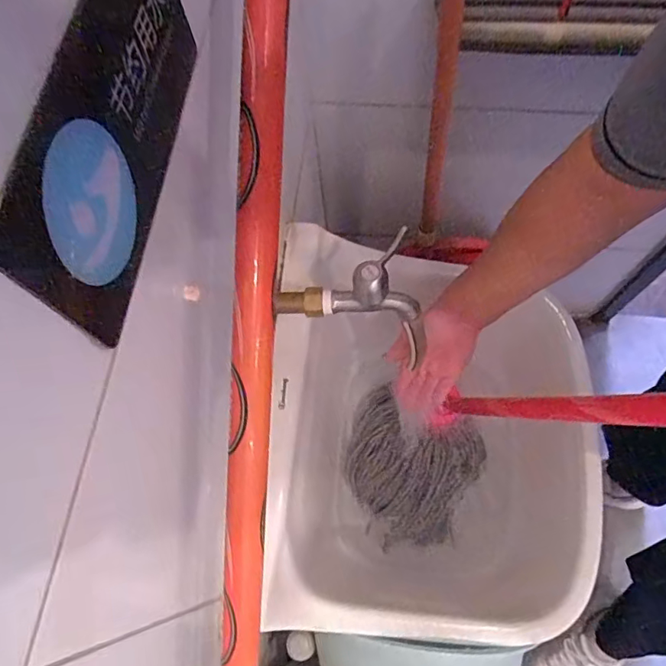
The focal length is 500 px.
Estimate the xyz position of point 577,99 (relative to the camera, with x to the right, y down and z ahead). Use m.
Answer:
(0.314, -0.295, 0.642)

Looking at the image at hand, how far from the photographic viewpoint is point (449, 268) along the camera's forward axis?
24.57 inches

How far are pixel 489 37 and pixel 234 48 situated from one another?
0.294 metres

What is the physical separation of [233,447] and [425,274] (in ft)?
1.362

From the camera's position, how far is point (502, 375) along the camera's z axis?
63.5 centimetres

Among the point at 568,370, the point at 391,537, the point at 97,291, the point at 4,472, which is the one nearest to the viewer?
the point at 97,291

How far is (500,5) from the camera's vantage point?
487 millimetres

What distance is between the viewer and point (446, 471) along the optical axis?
702mm

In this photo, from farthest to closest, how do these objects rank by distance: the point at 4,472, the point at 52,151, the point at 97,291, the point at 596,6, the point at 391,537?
1. the point at 391,537
2. the point at 4,472
3. the point at 596,6
4. the point at 97,291
5. the point at 52,151

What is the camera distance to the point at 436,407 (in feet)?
2.059

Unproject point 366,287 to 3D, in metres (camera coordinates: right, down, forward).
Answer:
(0.028, -0.035, 0.405)

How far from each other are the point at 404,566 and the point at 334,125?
606 millimetres

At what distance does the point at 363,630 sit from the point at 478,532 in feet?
0.901

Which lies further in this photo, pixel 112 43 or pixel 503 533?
pixel 503 533

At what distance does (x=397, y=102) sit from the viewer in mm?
664

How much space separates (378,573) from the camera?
65.5 cm

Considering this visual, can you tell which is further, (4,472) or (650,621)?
(650,621)

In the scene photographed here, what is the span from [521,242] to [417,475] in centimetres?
37.7

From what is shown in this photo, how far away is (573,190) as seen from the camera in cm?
41.5

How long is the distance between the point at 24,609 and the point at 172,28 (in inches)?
23.09

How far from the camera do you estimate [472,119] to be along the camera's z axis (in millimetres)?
636

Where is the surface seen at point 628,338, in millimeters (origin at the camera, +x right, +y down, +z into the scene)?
(648, 16, 1074)

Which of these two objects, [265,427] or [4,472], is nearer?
[265,427]
